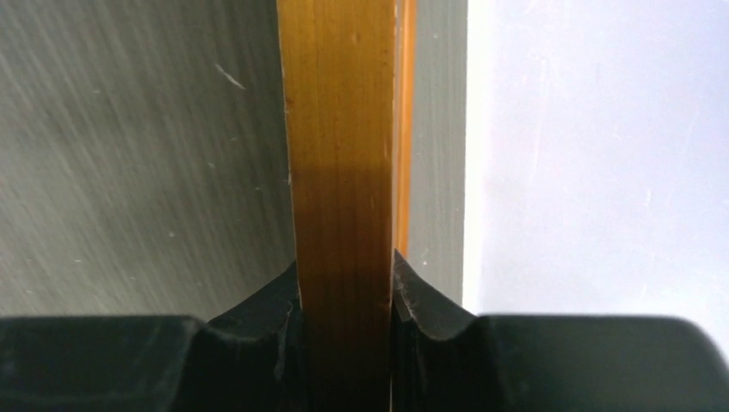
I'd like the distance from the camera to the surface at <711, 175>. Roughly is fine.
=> 37 cm
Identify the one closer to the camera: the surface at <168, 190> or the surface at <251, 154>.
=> The surface at <168, 190>
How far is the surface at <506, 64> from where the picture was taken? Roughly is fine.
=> 46 cm
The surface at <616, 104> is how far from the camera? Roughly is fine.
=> 40 cm
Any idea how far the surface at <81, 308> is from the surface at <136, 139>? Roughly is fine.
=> 10 cm
